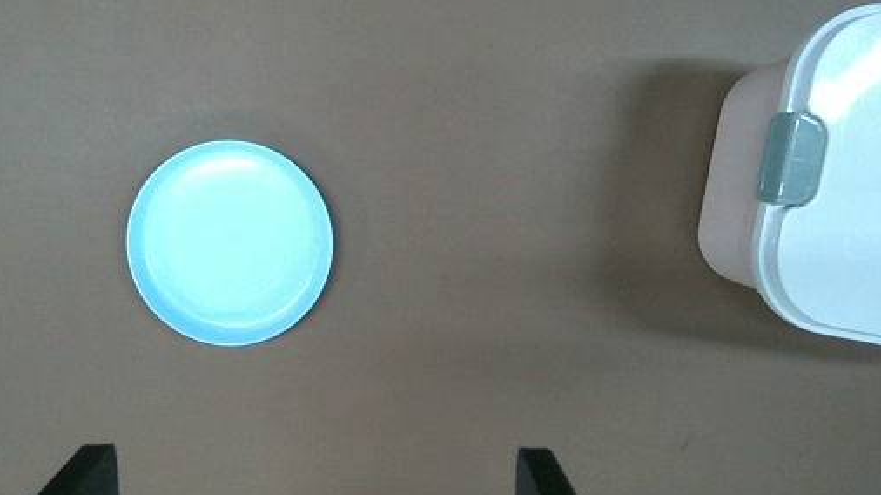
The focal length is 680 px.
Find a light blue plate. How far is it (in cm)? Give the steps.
Pixel: (232, 236)
Edge pixels: (127, 244), (331, 244)
Span in the image = 331 - 127 = 204 px
True span ≈ 18.5 cm
Depth = focal length · true span / span in the image = 680 · 18.5 / 204 = 61.7 cm
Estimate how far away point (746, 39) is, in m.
0.62
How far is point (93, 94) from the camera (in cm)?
61.6
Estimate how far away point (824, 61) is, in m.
0.47
